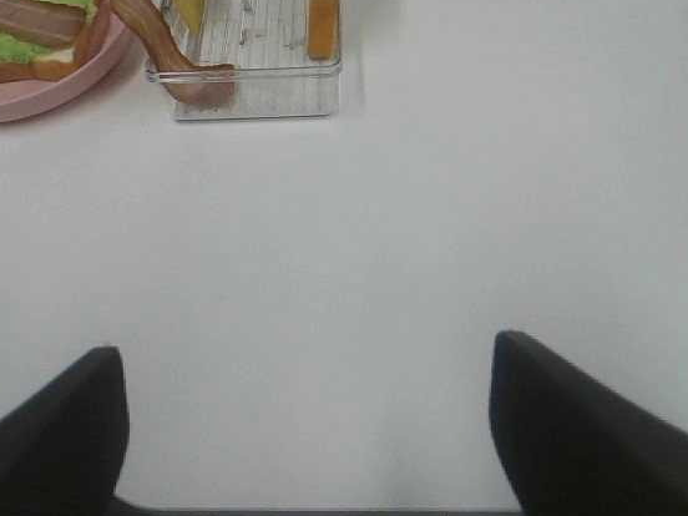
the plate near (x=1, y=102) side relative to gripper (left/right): Left
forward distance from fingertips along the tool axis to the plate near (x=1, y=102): 0.33 m
